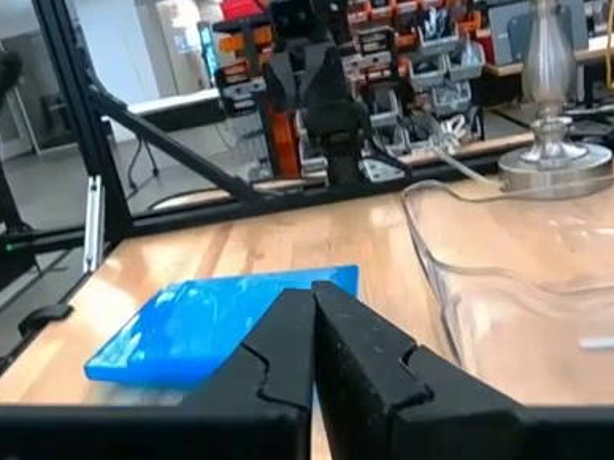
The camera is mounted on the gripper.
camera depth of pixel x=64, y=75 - 27.5 inches
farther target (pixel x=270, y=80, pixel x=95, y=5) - Pixel x=95, y=5
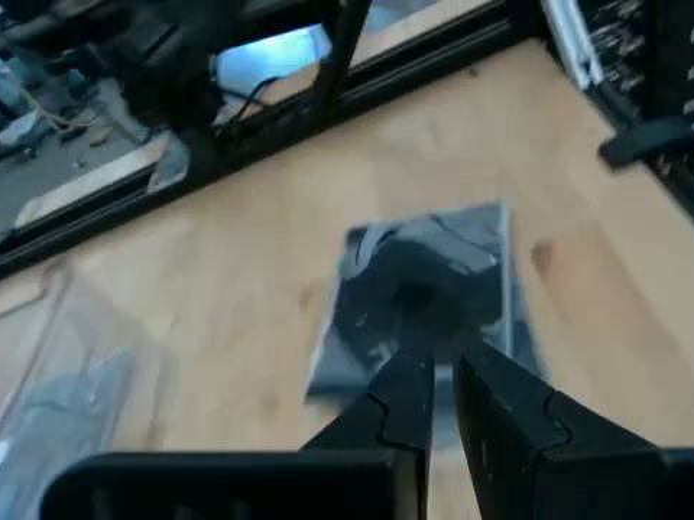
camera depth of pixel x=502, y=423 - 2.7 inches
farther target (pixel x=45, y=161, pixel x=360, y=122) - Pixel x=45, y=161
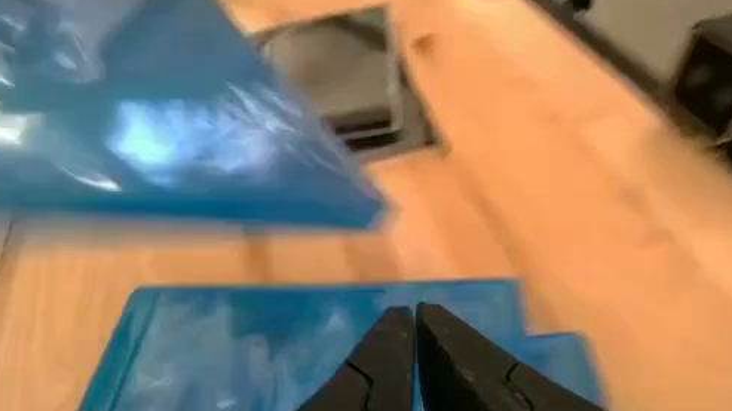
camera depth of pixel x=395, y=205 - 10.0 inches
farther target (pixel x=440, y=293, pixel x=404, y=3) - Pixel x=404, y=3
